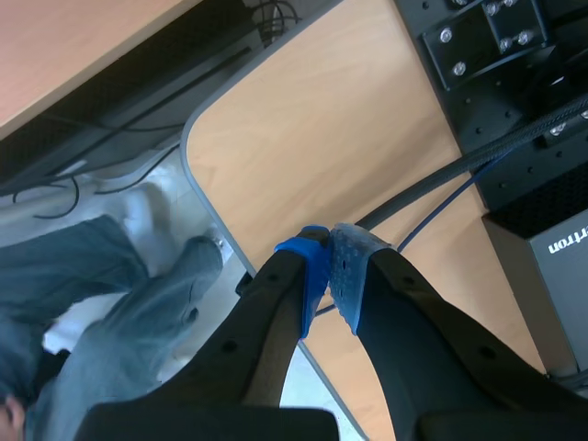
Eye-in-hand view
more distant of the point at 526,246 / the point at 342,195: the point at 342,195
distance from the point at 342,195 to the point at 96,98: 35.9 centimetres
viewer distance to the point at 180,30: 45.2 centimetres
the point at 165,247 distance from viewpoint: 103.5 centimetres
